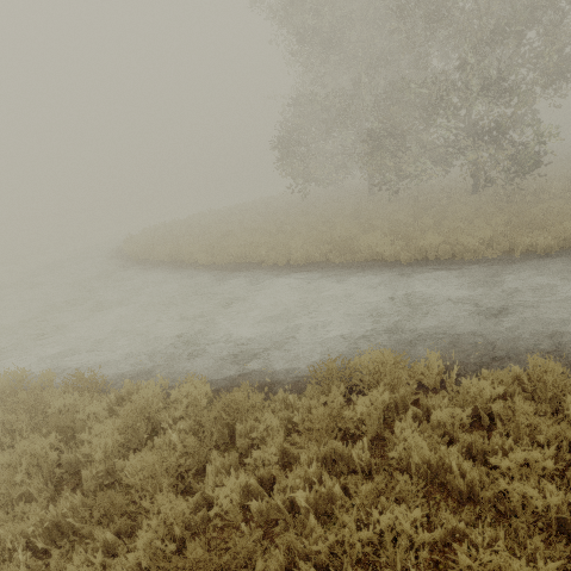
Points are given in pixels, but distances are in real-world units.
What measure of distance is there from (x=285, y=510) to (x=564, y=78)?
20211 mm

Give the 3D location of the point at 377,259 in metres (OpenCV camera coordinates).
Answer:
(3.04, -0.84, 12.37)

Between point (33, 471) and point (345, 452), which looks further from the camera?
point (33, 471)

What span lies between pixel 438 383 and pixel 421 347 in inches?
62.7

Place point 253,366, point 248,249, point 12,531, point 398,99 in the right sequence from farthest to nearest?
1. point 398,99
2. point 248,249
3. point 253,366
4. point 12,531

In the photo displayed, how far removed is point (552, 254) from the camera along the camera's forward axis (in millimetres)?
9948

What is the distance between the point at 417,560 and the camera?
9.58 ft

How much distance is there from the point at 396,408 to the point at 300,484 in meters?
1.76

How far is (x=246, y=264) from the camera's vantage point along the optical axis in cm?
1483

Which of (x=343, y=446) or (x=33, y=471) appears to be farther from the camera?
(x=33, y=471)

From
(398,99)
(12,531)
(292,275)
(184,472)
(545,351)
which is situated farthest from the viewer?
(398,99)

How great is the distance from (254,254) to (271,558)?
38.7ft

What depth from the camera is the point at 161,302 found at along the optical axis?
12.4m

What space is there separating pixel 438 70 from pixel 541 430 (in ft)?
67.4

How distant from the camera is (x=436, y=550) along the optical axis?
10.1ft

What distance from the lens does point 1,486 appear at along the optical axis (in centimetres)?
449

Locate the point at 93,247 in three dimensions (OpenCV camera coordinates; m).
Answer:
(-12.73, -2.45, 27.13)

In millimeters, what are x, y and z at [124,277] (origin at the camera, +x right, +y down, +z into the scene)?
(-6570, -285, 16507)

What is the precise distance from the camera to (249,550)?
3.06 m

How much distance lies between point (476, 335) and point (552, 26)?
1307 centimetres

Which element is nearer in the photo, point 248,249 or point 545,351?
point 545,351

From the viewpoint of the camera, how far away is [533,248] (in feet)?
34.2
